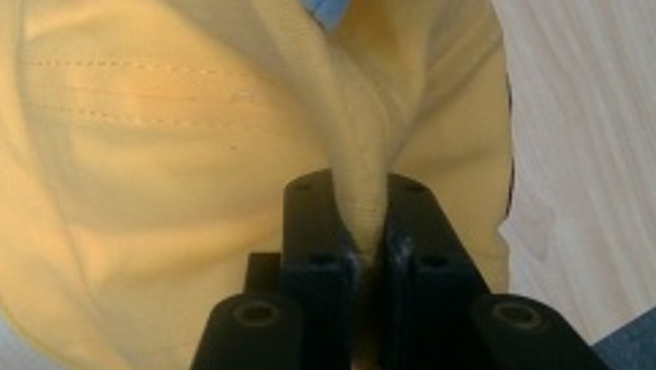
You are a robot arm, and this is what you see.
For my depth test, please say which of the spot at pixel column 404, row 284 and the spot at pixel column 235, row 180 is the farther object. the spot at pixel column 235, row 180
For my depth test, please say which of the spot at pixel column 602, row 322 and the spot at pixel column 428, row 357 is the farther object. the spot at pixel column 602, row 322
For my depth test, please say which of the spot at pixel column 654, row 352 and the spot at pixel column 210, row 238 is the farther object. the spot at pixel column 654, row 352
Is the spot at pixel column 589, row 14 at less than 610mm from the camera? yes
Could you work out the distance between the spot at pixel column 404, row 284 and the spot at pixel column 589, row 14 in millimeters? 326mm
